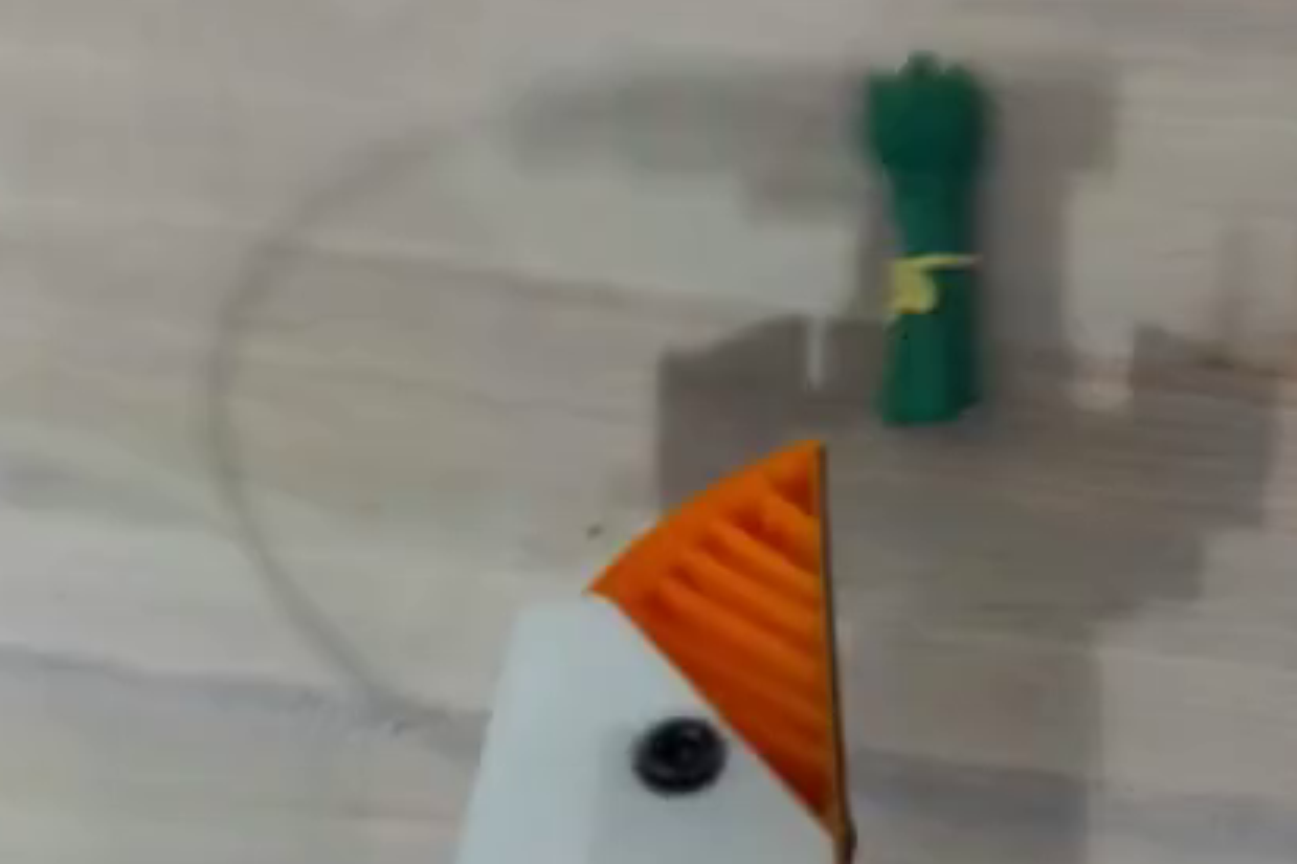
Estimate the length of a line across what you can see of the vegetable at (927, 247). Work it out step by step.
True span ≈ 10.5 cm
Edge pixels: (927, 54), (927, 422)
Apparent span = 422 − 54 = 368 px
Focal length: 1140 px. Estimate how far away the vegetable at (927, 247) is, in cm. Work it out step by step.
Depth = focal length × true span ÷ apparent span = 1140 × 10.5 ÷ 368 = 32.5 cm
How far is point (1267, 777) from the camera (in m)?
0.363
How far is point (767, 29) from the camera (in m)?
0.335
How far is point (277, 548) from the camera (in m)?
0.345
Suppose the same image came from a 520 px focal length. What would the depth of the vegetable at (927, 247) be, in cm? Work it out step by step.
Depth = focal length × true span ÷ apparent span = 520 × 10.5 ÷ 368 = 14.8 cm
